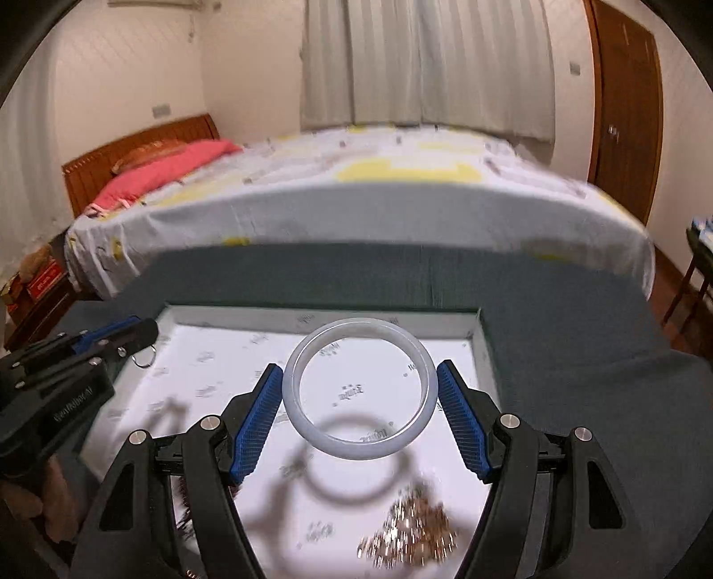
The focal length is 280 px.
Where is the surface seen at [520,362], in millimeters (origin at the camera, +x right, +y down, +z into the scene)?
(140, 56, 205)

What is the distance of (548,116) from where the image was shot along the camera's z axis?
3.637 ft

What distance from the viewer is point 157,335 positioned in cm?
14.2

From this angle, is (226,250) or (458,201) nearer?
(458,201)

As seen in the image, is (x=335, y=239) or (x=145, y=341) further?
(x=335, y=239)

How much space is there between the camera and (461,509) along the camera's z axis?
0.394ft

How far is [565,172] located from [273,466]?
7.054 ft

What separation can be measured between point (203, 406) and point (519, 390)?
0.261 metres

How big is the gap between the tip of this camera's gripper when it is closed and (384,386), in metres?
0.078

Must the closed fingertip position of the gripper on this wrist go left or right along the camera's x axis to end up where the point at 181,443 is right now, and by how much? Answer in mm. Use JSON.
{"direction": "left", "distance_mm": 55}

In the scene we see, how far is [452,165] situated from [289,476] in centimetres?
55.1

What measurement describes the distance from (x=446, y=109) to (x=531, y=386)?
1669 millimetres

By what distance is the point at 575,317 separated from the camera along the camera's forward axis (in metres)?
0.241

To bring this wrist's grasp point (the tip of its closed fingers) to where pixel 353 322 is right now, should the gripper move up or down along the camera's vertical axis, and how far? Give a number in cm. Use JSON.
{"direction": "up", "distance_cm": 2.5}

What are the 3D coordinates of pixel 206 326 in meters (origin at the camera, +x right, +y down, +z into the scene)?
(-0.169, 0.031, 0.264)

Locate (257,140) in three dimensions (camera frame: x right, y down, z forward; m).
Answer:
(-0.772, -1.188, 1.700)

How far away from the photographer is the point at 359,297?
31.3 centimetres

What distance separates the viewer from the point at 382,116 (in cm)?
140.1

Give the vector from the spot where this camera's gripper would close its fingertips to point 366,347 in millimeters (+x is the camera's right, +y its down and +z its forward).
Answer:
(4, 5, 102)

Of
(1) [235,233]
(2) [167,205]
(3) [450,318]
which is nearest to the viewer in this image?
(3) [450,318]

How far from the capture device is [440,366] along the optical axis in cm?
11.0

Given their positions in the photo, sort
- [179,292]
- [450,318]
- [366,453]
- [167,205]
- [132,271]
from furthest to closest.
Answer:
[132,271] → [167,205] → [179,292] → [450,318] → [366,453]

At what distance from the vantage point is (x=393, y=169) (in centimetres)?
45.0

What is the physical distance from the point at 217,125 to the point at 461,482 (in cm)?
244.4

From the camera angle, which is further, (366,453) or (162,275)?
(162,275)

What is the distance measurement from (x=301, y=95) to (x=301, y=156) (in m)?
1.116

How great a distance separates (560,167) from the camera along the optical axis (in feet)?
4.401
